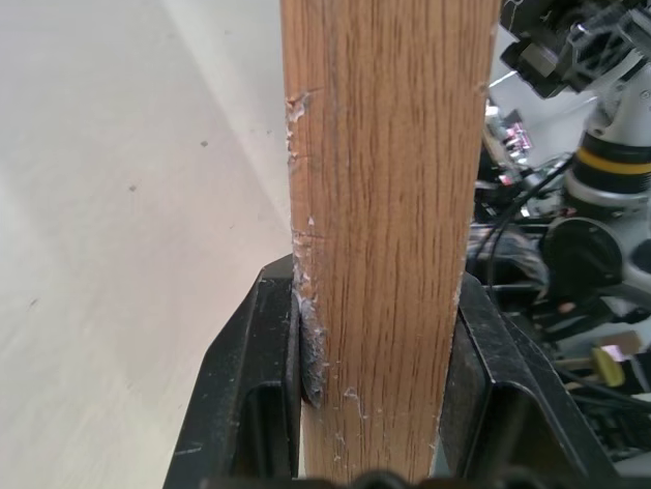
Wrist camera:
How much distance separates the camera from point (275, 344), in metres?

0.066 metres

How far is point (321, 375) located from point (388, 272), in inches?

0.9 inches

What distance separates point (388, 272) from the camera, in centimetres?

6.6 centimetres

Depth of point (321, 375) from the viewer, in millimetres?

74 millimetres

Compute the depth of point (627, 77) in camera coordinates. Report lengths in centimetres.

24.3 centimetres

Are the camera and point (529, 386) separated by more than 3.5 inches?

no

